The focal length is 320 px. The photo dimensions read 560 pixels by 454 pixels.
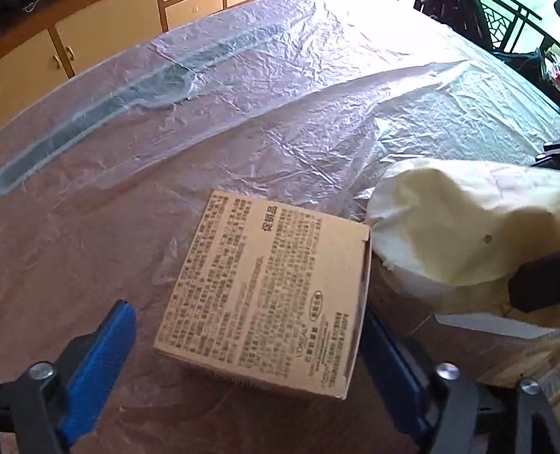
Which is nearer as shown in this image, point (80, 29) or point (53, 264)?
point (53, 264)

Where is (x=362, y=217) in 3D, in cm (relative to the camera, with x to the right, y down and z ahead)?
(4.2, -0.5, 16.0)

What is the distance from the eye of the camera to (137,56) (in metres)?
0.22

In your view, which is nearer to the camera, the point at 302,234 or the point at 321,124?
the point at 302,234

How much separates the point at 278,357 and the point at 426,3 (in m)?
1.85

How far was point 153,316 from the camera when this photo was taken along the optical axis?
125 millimetres

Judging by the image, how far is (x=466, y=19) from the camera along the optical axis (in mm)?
1333

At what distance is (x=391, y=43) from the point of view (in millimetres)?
262

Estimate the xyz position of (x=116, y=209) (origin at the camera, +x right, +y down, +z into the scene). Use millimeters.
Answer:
(-81, -9, 147)

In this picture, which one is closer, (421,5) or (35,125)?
(35,125)

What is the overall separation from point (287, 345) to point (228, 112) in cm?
15.0

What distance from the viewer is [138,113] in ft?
0.60

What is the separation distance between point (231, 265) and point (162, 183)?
0.284 ft

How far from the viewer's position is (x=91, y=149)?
6.50 inches

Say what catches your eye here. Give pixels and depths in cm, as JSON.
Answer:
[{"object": "plastic-covered table", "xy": [192, 103], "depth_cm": 18.9}, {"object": "grey strip", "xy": [99, 124], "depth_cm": 17.6}, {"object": "small brown cardboard box", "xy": [266, 292], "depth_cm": 8.9}, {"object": "wrapper", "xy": [493, 234], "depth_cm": 8.5}]

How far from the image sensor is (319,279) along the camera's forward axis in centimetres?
9.2

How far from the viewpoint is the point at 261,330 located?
0.273 feet

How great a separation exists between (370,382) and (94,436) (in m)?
0.12
